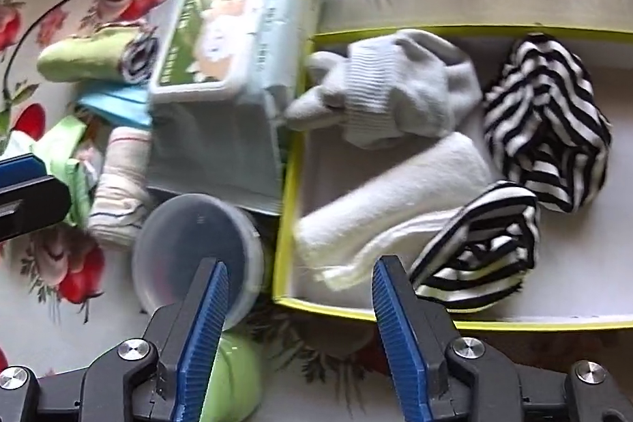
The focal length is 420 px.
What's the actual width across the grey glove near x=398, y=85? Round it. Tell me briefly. About 2 inches across.
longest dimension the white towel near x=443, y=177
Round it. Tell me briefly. I'd put the white towel near x=443, y=177 at 4 inches.
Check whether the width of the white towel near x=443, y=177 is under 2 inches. yes
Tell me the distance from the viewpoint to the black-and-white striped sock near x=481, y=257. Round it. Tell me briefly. 7 inches.
